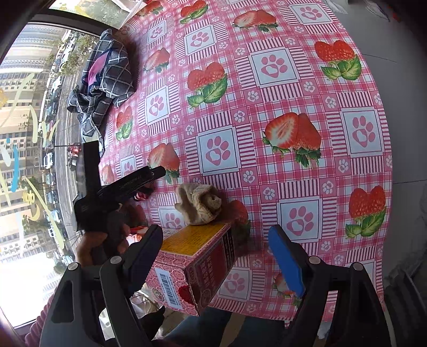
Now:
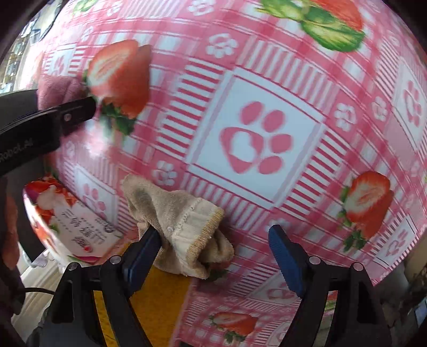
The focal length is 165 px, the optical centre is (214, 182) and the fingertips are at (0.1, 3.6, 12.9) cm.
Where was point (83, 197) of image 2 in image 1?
[166, 224]
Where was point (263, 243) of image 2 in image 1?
[250, 189]
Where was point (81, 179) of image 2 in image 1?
[163, 213]
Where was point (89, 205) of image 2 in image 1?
[170, 226]
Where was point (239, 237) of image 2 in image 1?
[239, 192]
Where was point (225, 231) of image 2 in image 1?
[227, 193]
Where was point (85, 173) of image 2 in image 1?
[164, 208]
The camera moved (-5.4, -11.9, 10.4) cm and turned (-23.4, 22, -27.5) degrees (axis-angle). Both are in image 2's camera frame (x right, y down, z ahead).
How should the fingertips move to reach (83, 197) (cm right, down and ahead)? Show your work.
Same point in image 1: (166, 224)
Lens distortion: large, but it mostly cancels out here
Without the rotation = (166, 224) rotated by (23.4, -22, 27.5) degrees = (84, 107)
Parallax in y = 107 - 197 = -90 px
Pixels from centre = 107 - 182 = -75 px
Depth = (focal length * move down - pixels from centre * move ahead) / parallax = (165 * (-11.9) - (-75) * 10.4) / (-90) = (-1963.5 - (-780)) / (-90) = -1183.5 / (-90) = 13.2 cm
Right of the camera ~ -13.7 cm
Down from the camera ~ 1.6 cm
Offset = (right, down, depth) - fingertips = (-13.7, 1.6, 13.2) - (0.1, 3.6, 12.9) = (-13.8, -2.0, 0.3) cm
Would the fingertips close on that exact spot? no
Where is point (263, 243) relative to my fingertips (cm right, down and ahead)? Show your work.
Same point in image 1: (250, 189)
Lens distortion: small
Without the rotation = (250, 189) rotated by (23.4, -22, 27.5) degrees = (197, 122)
Parallax in y = 122 - 243 = -121 px
Pixels from centre = 122 - 182 = -60 px
Depth = (focal length * move down - pixels from centre * move ahead) / parallax = (165 * (-11.9) - (-60) * 10.4) / (-121) = (-1963.5 - (-624)) / (-121) = -1339.5 / (-121) = 11.1 cm
Right of the camera ~ 3.6 cm
Down from the camera ~ 4.4 cm
Offset = (right, down, depth) - fingertips = (3.6, 4.4, 11.1) - (0.1, 3.6, 12.9) = (3.5, 0.8, -1.8) cm
Would the fingertips close on that exact spot? maybe
